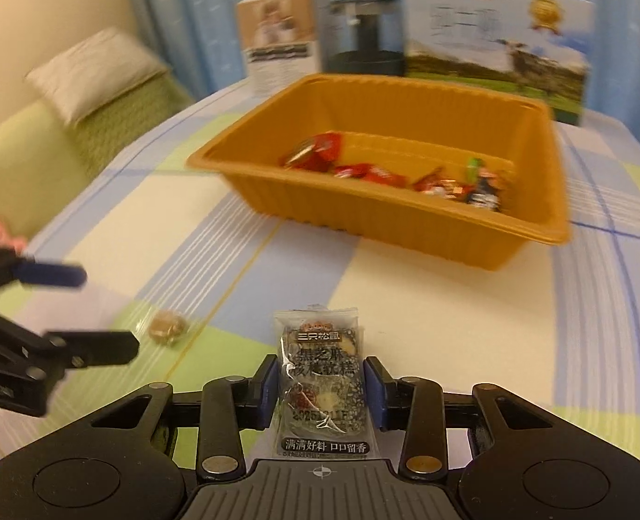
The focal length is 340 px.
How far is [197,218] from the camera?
31.0 cm

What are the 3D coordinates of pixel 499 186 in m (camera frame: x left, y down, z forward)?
(-0.140, -0.059, 0.244)

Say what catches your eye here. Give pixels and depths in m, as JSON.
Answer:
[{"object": "orange tray", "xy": [397, 238], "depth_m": 0.238}, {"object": "sesame cake packet", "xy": [321, 378], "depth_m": 0.130}]

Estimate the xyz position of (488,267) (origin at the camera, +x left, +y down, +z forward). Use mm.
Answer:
(-114, 4, 216)

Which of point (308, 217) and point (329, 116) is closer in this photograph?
point (308, 217)

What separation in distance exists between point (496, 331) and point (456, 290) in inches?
1.49

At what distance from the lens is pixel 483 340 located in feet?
0.600

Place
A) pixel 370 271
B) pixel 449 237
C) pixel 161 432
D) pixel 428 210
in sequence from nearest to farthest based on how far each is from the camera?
pixel 161 432
pixel 428 210
pixel 449 237
pixel 370 271

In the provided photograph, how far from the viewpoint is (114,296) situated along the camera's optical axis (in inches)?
9.83

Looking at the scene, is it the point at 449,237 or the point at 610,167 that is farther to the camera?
the point at 610,167

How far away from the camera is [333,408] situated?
0.122 m

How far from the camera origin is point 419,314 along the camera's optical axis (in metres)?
0.203

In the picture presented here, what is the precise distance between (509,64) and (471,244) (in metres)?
0.366

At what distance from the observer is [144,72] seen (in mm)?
1005

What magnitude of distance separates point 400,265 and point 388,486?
0.634 feet

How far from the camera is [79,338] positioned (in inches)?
5.10

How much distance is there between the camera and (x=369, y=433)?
4.62 inches

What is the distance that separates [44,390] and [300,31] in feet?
1.821
